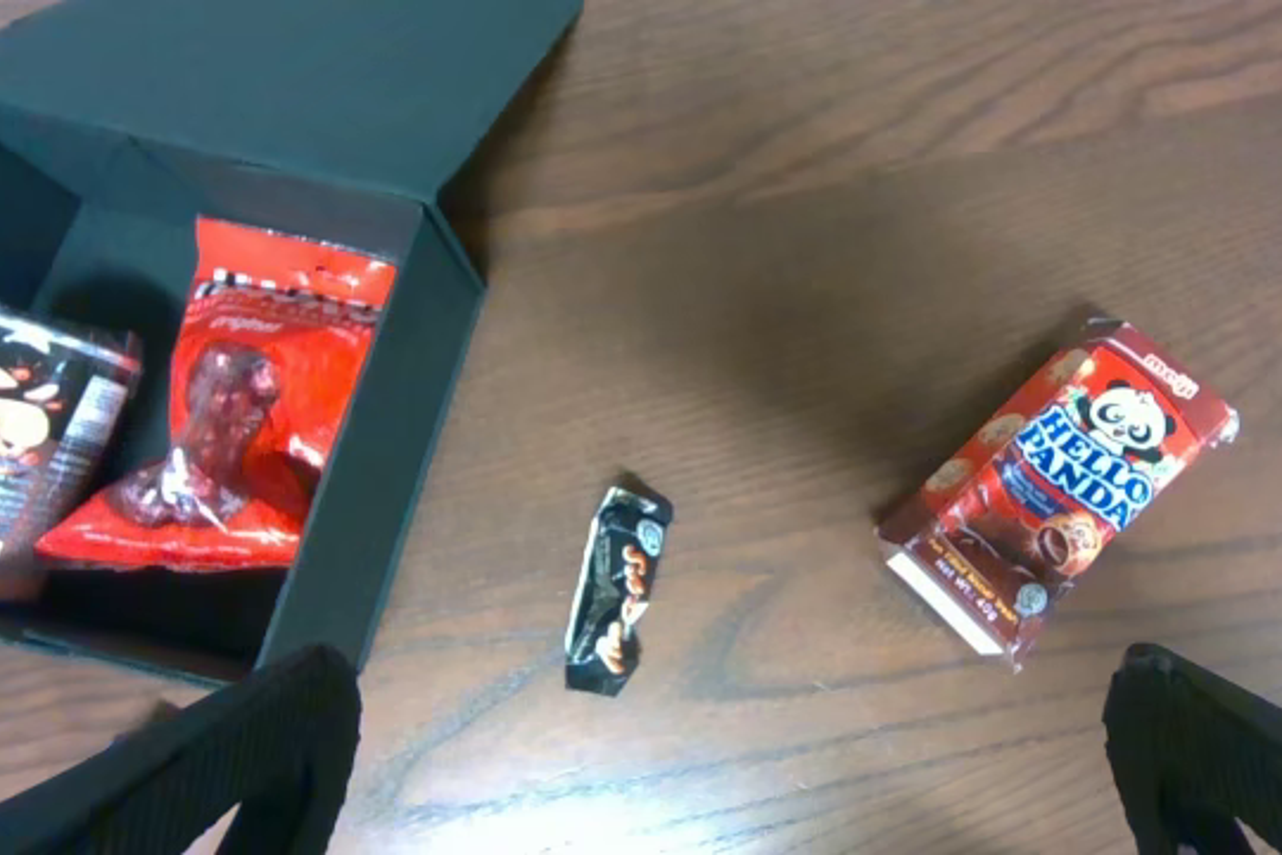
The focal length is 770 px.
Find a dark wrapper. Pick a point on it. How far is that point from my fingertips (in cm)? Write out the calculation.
Where the fingertips would meet: at (727, 707), depth ≈ 9.5 cm
Dark wrapper: at (632, 518), depth ≈ 32.1 cm
Ahead = object depth - fingertip depth = 32.1 - 9.5 = 22.6 cm
Right of the fingertips ≈ -4.0 cm
Down from the fingertips ≈ 0.5 cm
Straight-line distance = sqrt(ahead^2 + right^2 + down^2) = sqrt(22.6^2 + (-4.0)^2 + 0.5^2) = 23.0 cm
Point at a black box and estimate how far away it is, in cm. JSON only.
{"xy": [278, 115], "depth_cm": 29.5}
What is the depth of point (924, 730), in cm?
32.5
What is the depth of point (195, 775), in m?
0.068
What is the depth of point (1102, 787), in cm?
32.4
